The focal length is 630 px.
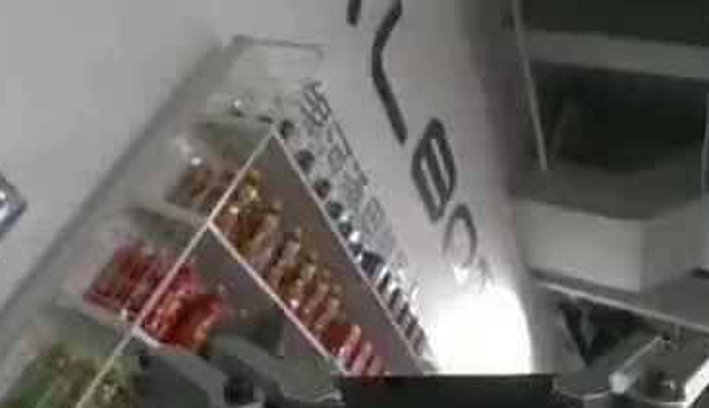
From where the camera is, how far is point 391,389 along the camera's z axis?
15.2 centimetres

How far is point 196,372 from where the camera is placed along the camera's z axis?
0.148 m

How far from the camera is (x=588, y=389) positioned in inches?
5.49

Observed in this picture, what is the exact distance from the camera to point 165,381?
5.89 inches
